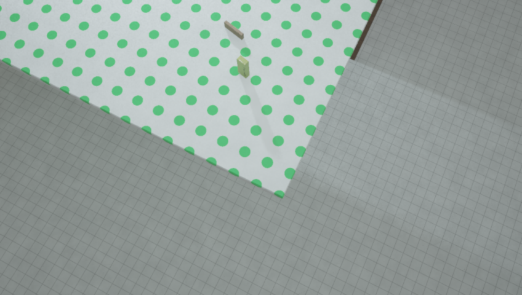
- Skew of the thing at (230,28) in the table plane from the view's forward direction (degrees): 49
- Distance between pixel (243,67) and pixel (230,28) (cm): 12.2
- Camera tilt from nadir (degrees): 16
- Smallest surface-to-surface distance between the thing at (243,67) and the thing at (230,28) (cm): 7.1
